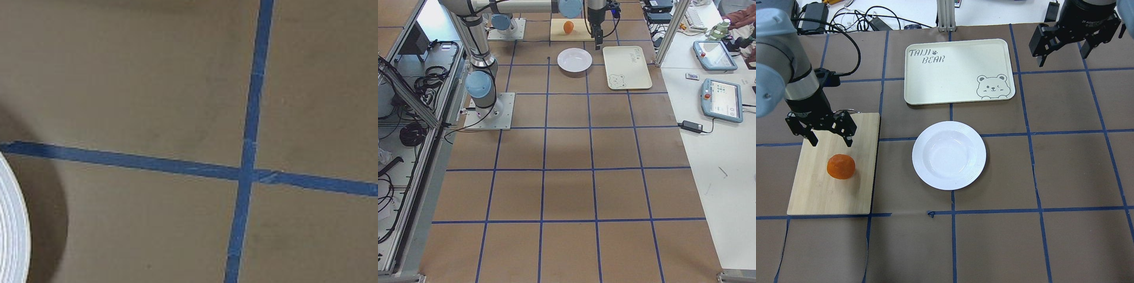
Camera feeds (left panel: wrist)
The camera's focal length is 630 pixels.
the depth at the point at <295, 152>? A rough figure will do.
It's about 475 mm away.

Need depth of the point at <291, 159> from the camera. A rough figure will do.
It's 476 mm away.

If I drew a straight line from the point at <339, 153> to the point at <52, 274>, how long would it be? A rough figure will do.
239 mm

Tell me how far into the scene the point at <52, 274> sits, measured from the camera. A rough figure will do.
496 mm or so.

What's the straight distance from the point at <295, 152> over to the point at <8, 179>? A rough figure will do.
It's about 210 mm.

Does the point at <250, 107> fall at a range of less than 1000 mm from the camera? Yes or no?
Yes

